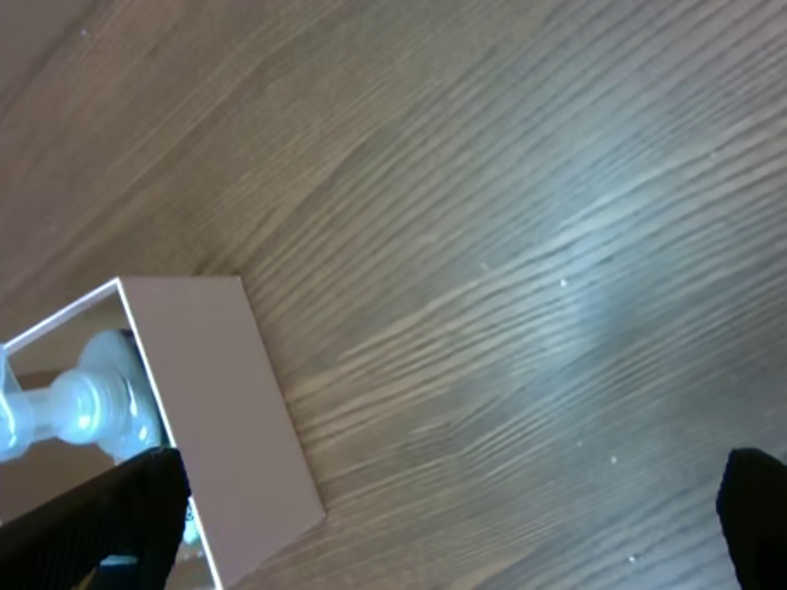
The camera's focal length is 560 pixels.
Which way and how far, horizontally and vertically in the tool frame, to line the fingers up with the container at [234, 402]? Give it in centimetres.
Shift 13.7 cm left and 15.3 cm down.

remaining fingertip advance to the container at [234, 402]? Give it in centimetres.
That'd be 22.2 cm.

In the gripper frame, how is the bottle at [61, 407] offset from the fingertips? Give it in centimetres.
Move 20.5 cm left, 11.5 cm down and 16.7 cm forward.

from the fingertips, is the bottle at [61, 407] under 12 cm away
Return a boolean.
false

